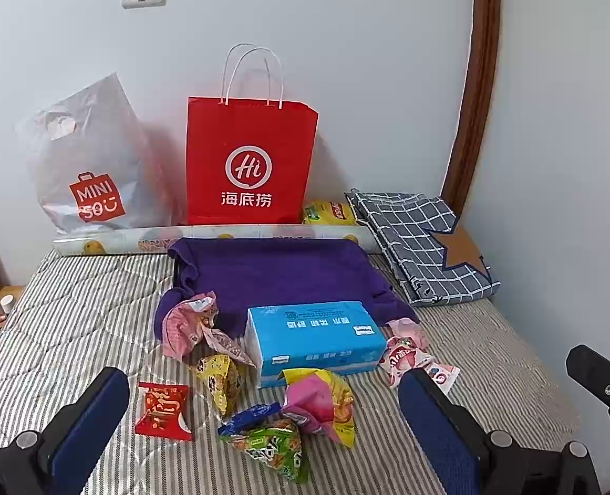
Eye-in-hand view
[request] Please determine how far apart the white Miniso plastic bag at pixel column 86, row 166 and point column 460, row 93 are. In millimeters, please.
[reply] 886 millimeters
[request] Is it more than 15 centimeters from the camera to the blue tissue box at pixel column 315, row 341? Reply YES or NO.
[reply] YES
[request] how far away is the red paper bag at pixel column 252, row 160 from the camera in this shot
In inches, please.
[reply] 22.5 inches
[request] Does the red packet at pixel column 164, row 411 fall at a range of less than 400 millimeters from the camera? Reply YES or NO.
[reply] YES
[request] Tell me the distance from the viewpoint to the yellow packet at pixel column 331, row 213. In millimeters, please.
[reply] 728 millimeters
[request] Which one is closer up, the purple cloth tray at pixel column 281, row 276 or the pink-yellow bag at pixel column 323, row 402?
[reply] The pink-yellow bag
